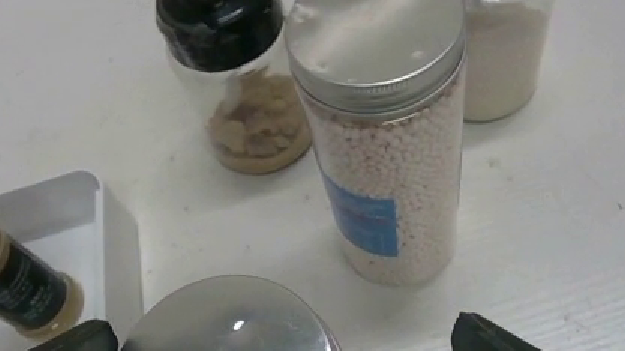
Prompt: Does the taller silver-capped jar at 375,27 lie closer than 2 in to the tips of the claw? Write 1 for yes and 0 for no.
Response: 0

